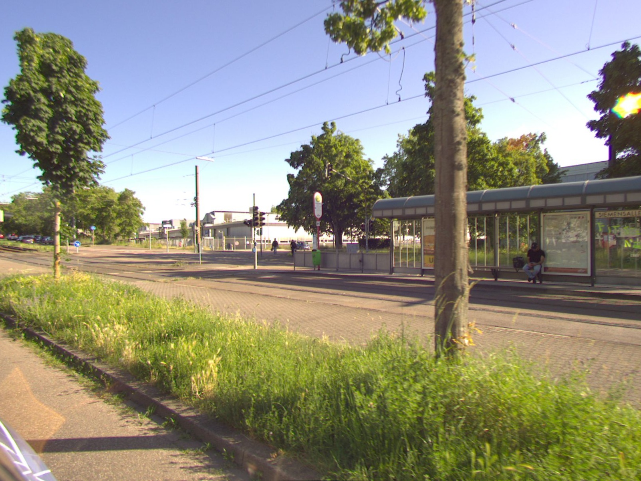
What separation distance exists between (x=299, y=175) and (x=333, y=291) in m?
34.9

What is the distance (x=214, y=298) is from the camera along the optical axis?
9.81 metres

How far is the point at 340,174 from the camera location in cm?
3232

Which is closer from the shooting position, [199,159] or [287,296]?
[287,296]

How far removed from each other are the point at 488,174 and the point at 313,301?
24580 mm

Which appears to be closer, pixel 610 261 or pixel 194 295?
pixel 194 295

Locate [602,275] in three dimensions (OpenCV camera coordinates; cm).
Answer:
(818, 97, 1144)

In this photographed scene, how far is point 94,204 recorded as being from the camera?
73092mm

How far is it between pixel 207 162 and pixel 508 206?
27.7 meters

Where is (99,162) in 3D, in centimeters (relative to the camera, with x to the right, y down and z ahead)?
(-589, -202, 1076)

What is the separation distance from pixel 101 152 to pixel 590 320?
38.5 ft

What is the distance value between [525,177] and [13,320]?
31876mm

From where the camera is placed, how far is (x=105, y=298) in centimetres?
798

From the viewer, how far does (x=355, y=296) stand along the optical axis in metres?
10.7

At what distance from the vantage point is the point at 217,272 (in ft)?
65.7

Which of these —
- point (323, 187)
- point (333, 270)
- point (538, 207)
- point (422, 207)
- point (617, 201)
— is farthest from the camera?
point (323, 187)

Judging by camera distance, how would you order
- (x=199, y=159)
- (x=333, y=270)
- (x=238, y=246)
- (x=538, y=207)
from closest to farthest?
(x=538, y=207) → (x=333, y=270) → (x=199, y=159) → (x=238, y=246)

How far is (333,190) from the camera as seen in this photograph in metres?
32.6

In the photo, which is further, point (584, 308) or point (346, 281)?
point (346, 281)

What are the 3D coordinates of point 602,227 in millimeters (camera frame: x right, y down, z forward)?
(8105, -367, 11362)

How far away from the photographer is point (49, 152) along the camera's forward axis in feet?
33.1

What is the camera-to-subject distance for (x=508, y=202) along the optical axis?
11.8m

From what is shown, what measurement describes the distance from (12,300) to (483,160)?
26057 mm
